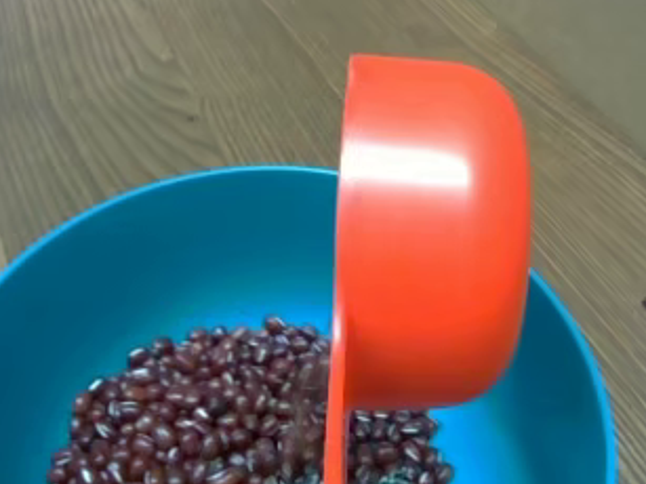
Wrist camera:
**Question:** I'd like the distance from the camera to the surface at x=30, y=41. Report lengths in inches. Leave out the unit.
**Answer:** 18.5

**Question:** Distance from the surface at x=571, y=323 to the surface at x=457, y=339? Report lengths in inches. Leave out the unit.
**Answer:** 3.9

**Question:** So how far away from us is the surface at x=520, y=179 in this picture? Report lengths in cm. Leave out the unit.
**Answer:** 10.2

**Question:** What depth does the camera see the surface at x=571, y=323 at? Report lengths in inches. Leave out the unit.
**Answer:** 7.3

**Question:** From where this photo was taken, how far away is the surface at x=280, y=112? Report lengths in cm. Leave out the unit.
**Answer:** 43.0

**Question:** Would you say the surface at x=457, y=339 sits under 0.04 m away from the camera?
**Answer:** no

